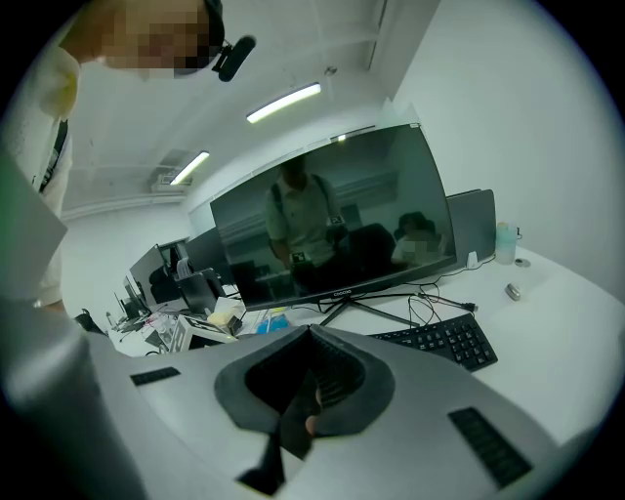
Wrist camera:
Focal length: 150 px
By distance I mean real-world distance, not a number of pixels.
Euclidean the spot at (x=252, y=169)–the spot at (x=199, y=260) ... 261 centimetres
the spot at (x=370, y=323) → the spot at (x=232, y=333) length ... 49 centimetres
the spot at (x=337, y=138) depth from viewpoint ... 233 centimetres
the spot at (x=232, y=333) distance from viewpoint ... 48 centimetres
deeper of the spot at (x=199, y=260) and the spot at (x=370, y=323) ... the spot at (x=199, y=260)
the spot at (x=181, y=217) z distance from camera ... 336 centimetres
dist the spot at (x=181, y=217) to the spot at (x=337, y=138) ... 450 centimetres
